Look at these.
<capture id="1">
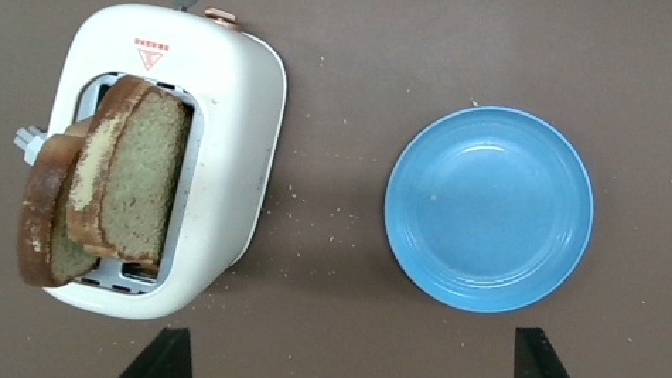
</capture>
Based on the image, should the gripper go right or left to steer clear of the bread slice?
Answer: Right
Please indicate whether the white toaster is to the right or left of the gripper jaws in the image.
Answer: Left
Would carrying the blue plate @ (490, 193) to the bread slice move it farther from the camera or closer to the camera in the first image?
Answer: Closer
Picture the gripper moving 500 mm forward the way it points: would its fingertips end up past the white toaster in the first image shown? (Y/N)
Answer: Y
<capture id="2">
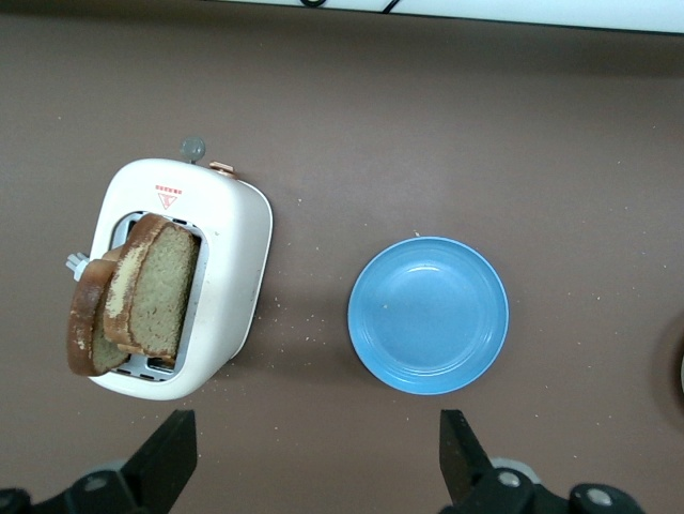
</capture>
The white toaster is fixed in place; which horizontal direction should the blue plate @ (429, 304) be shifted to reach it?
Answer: Left
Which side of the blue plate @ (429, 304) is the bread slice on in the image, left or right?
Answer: Left
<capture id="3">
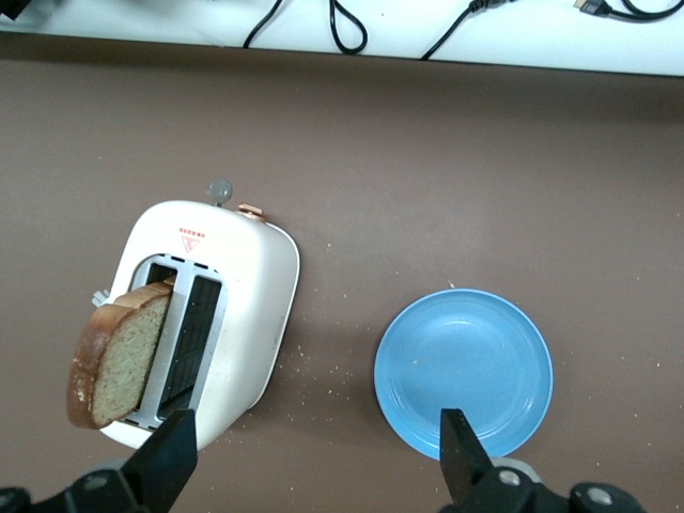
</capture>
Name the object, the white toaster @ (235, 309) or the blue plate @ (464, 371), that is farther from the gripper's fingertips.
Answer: The blue plate
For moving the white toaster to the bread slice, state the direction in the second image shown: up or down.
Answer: Down
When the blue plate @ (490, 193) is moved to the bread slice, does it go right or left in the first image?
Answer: Left
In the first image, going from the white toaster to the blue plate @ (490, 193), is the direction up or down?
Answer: Down
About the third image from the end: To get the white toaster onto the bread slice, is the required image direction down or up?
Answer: Down
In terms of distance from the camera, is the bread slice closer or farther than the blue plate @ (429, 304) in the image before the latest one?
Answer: Closer
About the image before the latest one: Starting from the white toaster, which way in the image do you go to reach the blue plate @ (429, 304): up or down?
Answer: Down
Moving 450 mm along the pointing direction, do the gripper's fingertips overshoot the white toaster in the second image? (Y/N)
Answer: Y
